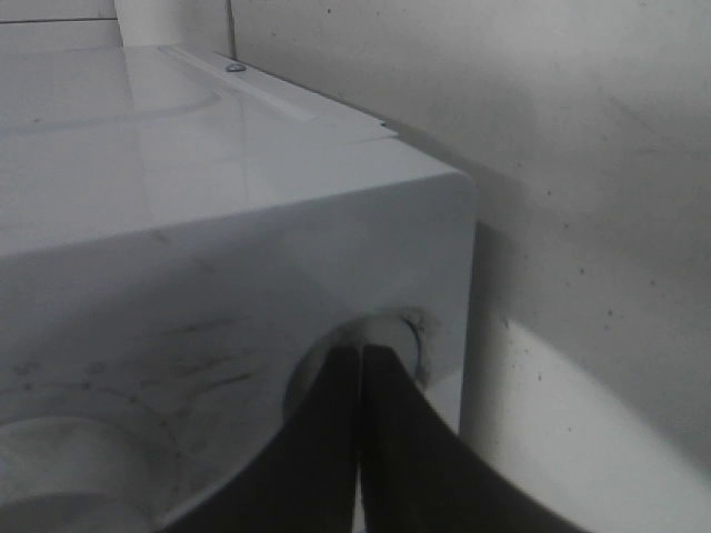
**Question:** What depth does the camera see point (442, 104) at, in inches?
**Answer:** approx. 5.9 inches

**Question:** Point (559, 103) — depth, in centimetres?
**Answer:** approx. 11.5 centimetres

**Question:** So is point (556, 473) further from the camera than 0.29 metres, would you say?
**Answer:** no

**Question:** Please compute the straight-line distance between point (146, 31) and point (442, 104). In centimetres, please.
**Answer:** approx. 53.0 centimetres

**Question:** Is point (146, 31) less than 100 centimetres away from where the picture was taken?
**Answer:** yes

